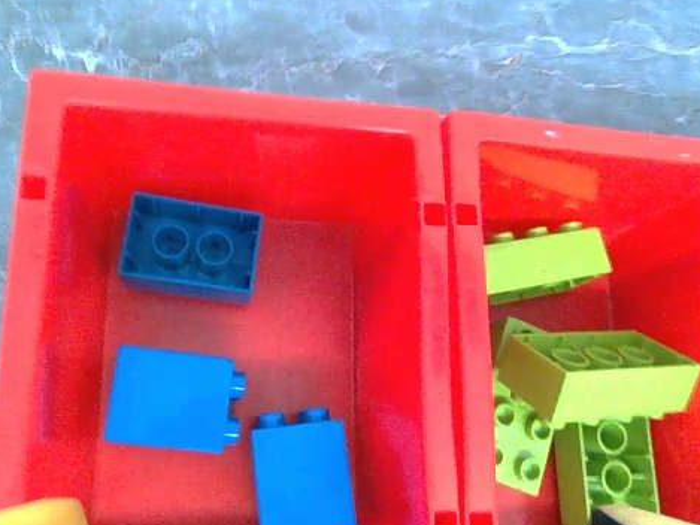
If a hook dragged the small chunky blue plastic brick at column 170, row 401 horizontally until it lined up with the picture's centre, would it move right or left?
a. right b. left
a
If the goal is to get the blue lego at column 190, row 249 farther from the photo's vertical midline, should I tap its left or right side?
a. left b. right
b
